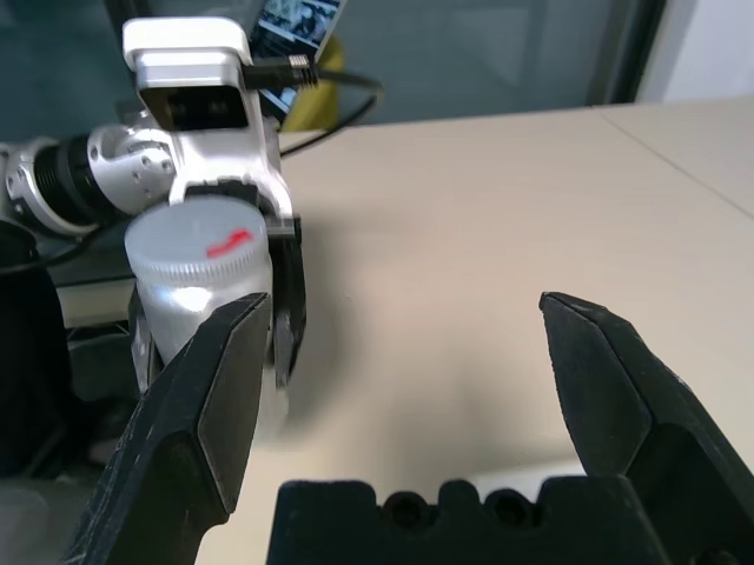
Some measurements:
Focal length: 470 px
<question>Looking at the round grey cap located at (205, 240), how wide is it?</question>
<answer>5.5 cm</answer>
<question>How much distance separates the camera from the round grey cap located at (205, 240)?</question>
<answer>18.3 cm</answer>
